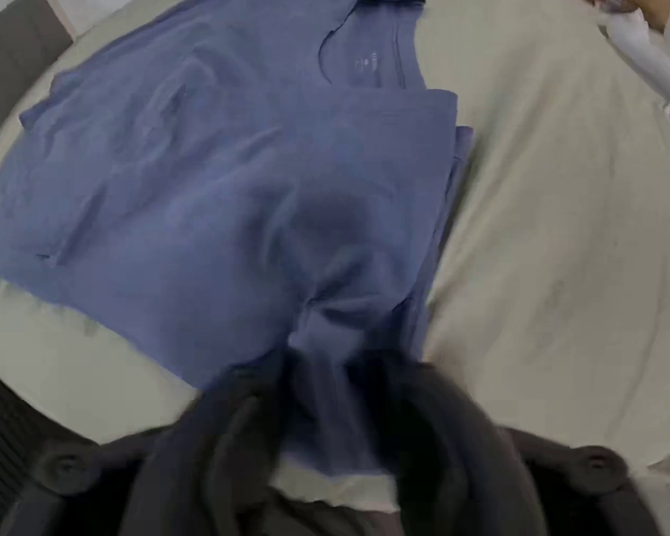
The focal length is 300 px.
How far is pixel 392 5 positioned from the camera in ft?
0.64

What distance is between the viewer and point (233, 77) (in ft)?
0.63

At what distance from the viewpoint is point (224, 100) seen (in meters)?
0.19

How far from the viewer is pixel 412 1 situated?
0.628 ft

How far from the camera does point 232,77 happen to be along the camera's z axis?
0.19 metres

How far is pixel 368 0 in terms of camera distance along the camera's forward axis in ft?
0.66

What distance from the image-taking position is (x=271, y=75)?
0.19 metres
